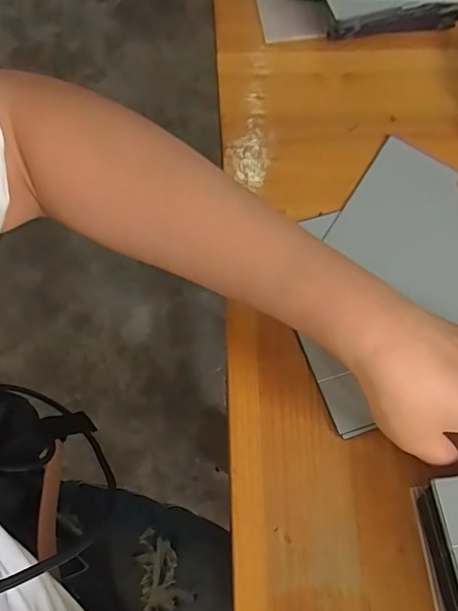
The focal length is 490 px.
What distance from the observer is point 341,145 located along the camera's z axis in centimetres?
41.5

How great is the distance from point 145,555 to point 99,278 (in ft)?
2.950

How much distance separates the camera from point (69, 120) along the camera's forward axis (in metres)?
0.267

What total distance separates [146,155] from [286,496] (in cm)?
20.4

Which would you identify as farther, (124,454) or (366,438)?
(124,454)

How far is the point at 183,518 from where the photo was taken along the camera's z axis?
51.8 centimetres

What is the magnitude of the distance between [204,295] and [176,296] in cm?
6.8

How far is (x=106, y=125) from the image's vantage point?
269mm

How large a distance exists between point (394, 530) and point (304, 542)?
5.8 centimetres

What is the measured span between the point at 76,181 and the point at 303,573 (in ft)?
0.816

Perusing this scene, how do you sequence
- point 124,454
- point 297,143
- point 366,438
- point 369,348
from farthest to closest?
point 124,454, point 297,143, point 366,438, point 369,348

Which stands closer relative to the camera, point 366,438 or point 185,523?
point 366,438

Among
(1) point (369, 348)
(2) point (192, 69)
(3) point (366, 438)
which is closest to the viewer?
(1) point (369, 348)

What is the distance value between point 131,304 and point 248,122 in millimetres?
890

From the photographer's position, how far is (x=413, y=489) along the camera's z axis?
290mm

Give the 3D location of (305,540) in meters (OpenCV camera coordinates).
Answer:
(0.048, 0.149, 0.277)

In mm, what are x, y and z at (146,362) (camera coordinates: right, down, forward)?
(-197, 156, 1179)

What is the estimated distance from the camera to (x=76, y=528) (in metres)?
0.452

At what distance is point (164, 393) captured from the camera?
1.137 metres

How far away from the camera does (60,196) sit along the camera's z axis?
27.3cm

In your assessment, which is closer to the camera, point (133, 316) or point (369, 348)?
point (369, 348)

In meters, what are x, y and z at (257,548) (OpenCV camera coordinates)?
(0.017, 0.153, 0.274)

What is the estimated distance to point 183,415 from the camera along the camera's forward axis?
1099 millimetres
